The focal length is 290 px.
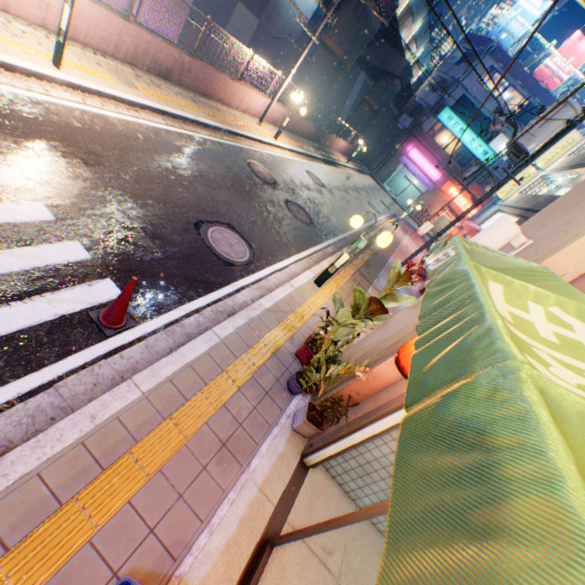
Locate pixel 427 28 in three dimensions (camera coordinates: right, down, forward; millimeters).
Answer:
(11970, -23412, 25969)

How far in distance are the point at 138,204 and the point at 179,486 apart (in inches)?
188

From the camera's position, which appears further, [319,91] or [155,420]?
[319,91]

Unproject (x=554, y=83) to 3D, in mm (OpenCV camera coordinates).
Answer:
(25614, -20429, 28609)

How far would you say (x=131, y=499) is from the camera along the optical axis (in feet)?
8.61

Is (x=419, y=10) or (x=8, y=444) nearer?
(x=8, y=444)

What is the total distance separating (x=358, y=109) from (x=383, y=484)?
3513cm

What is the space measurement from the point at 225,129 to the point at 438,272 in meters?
11.2

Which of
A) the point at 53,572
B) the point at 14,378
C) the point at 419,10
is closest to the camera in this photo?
the point at 53,572

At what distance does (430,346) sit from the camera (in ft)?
3.67

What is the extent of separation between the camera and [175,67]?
32.1 ft

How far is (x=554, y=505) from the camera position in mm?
405

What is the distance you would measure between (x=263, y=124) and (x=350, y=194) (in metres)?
7.38

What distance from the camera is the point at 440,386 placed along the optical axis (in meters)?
0.84

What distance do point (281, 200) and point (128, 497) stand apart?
9.52 meters

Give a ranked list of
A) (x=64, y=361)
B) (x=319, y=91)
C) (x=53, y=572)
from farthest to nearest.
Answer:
(x=319, y=91)
(x=64, y=361)
(x=53, y=572)

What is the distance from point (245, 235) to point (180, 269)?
2535 millimetres

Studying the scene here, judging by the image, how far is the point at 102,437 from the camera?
278cm

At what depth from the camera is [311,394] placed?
195 inches

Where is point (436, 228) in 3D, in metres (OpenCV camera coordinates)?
(18.64, -8.34, 37.88)

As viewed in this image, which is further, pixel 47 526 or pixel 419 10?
pixel 419 10

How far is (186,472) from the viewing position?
3035 mm

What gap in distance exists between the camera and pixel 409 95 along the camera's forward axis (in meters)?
40.7
